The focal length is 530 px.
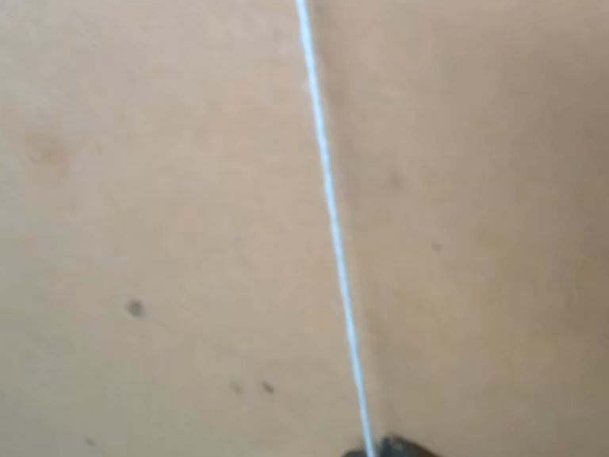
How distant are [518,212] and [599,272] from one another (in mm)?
11

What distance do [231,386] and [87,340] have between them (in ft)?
0.131

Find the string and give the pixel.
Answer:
[322,144]

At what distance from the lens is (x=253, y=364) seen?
101mm

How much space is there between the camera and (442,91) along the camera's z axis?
58mm

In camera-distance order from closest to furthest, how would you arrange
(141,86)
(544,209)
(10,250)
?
(544,209), (141,86), (10,250)

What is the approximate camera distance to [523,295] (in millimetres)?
64

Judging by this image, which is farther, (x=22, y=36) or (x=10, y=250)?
(x=10, y=250)

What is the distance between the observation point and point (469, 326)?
71 mm

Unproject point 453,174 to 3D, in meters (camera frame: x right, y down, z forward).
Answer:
(0.018, -0.006, 0.062)

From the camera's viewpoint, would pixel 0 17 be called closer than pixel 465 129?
No

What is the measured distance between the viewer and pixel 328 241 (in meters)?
0.078

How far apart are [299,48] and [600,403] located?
0.057 metres

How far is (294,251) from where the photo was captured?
82mm

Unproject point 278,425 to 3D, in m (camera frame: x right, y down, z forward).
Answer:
(-0.004, 0.034, 0.106)

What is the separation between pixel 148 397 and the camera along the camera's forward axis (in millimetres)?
127

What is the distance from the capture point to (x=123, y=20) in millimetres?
79
